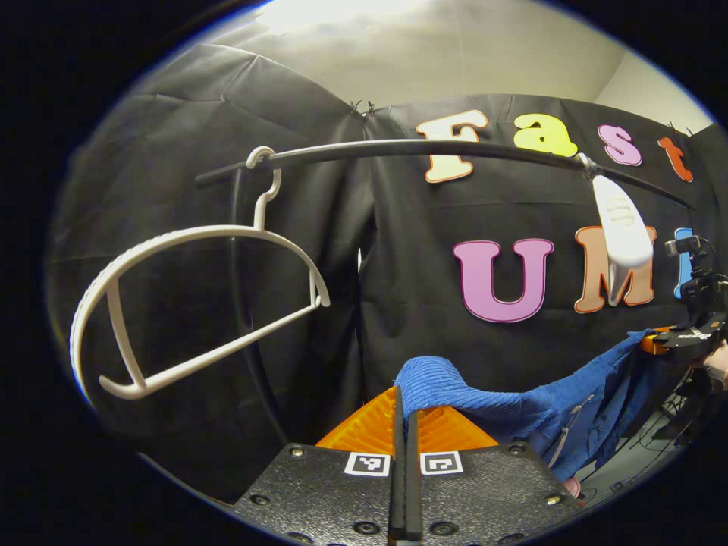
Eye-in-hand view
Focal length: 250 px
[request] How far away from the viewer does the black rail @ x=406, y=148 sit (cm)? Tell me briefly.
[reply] Depth: 18.2 cm.
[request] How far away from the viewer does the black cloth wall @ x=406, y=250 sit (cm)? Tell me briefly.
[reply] Depth: 78.4 cm.
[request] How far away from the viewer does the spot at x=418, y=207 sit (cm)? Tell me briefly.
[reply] Depth: 76.2 cm.
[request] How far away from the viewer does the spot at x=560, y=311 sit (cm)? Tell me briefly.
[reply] Depth: 51.9 cm.
